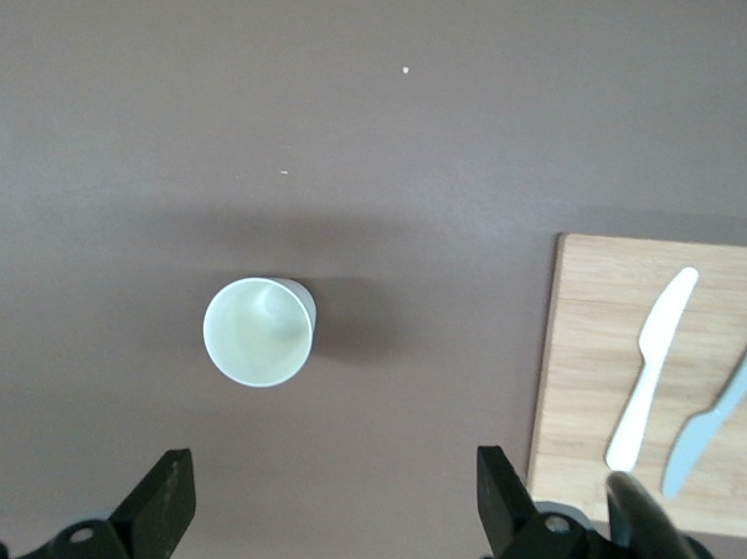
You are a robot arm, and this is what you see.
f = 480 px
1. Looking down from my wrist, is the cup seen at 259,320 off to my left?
Yes
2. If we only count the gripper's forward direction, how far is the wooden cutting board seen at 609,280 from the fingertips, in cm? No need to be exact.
21 cm
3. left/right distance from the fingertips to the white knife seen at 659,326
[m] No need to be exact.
Right: 0.24 m
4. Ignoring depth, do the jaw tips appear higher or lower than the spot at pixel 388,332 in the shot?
Lower
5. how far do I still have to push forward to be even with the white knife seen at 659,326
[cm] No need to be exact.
21 cm
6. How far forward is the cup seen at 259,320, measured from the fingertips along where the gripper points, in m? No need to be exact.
0.23 m
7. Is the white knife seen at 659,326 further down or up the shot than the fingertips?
Up
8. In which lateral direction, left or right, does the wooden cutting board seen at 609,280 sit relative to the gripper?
Right
